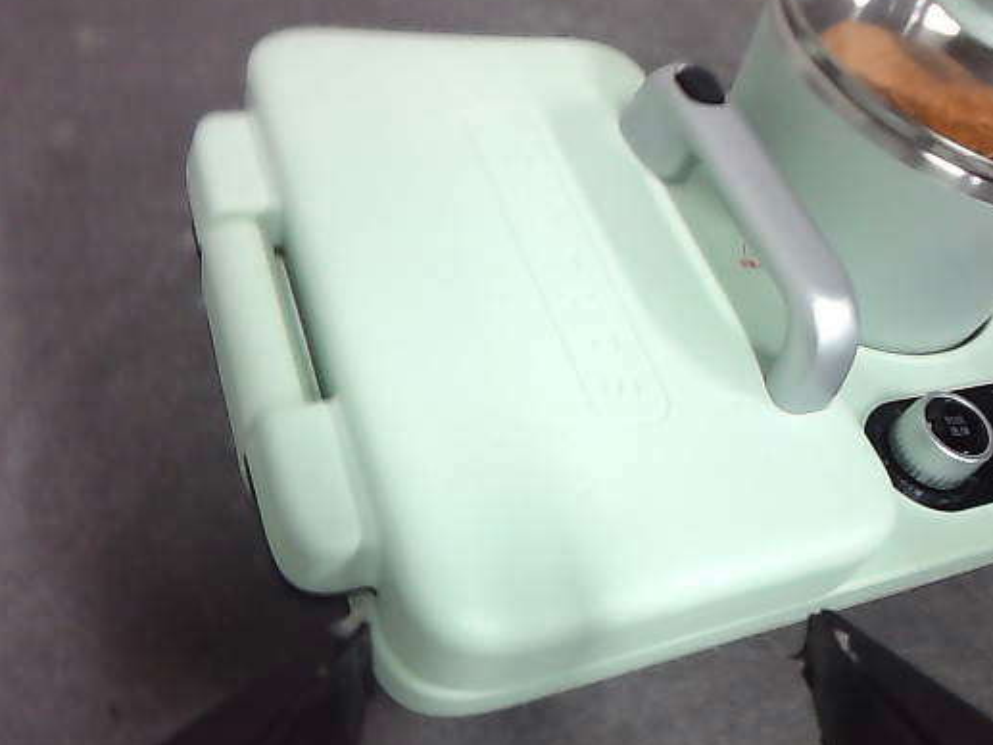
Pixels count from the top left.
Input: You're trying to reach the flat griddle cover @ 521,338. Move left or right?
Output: Left, as far as I can tell.
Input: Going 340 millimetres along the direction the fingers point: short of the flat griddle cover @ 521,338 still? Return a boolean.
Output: False
